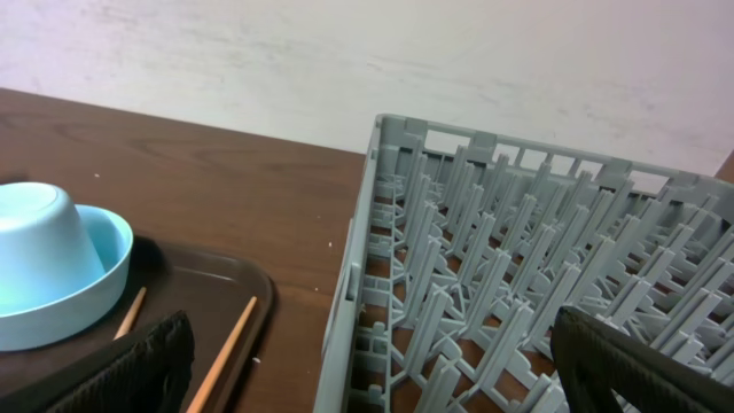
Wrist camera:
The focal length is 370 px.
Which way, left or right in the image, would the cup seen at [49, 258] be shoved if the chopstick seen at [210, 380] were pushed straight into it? left
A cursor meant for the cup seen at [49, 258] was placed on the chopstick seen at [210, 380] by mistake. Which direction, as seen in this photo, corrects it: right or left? left
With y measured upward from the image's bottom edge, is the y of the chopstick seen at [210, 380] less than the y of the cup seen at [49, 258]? yes
